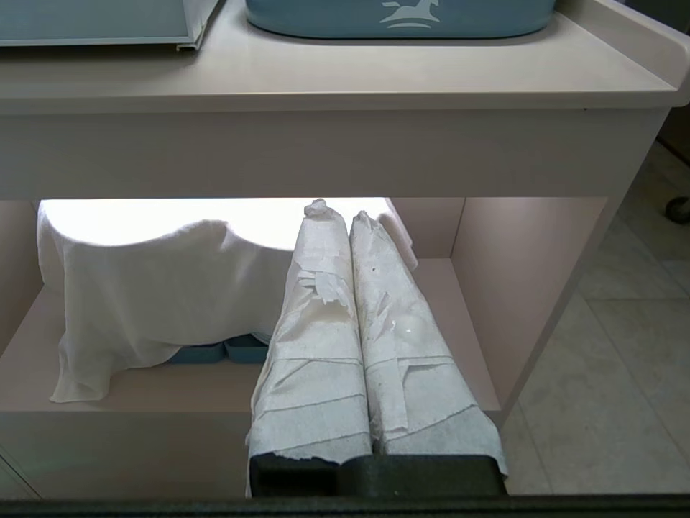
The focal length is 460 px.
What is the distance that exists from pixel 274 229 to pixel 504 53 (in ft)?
1.08

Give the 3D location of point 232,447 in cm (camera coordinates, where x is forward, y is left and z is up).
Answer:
(75.6, 18.7, -31.1)

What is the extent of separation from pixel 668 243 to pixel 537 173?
4.886 ft

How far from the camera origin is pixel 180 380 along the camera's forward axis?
71.3cm

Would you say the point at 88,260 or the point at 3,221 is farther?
the point at 3,221

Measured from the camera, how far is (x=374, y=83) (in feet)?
1.25

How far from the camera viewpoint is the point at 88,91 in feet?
1.17

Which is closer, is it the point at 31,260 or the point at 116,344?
the point at 116,344

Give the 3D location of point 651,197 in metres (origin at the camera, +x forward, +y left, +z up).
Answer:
(1.798, -1.117, 0.225)

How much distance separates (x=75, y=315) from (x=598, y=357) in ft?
4.10

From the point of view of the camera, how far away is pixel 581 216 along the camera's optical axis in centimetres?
50.9

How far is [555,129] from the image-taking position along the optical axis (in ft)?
1.33

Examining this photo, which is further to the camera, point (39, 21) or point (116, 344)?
point (116, 344)

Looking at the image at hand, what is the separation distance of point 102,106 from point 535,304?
0.53 metres

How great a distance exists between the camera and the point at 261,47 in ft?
1.44

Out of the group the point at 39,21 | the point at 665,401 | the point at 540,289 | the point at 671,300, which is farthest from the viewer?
the point at 671,300

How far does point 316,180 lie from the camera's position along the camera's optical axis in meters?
0.42

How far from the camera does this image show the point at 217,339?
0.70 metres

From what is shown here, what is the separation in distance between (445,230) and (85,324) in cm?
65.2

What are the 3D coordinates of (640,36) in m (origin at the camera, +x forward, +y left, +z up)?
(0.427, -0.255, 0.194)

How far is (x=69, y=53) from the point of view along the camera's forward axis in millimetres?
409

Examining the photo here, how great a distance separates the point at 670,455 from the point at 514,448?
1.183 feet

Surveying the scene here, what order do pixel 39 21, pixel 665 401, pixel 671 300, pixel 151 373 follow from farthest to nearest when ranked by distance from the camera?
pixel 671 300
pixel 665 401
pixel 151 373
pixel 39 21
